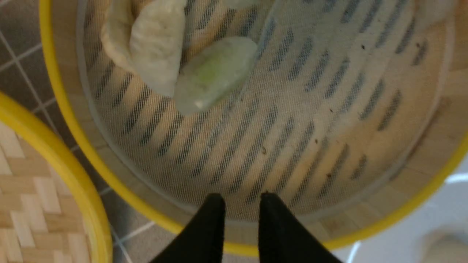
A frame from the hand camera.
What would the pale green dumpling at column 215, row 72 measure tip to tip (centimetres)?
6.3

the pale green dumpling at column 215, row 72 how wide
In centimetres, please.
3.0

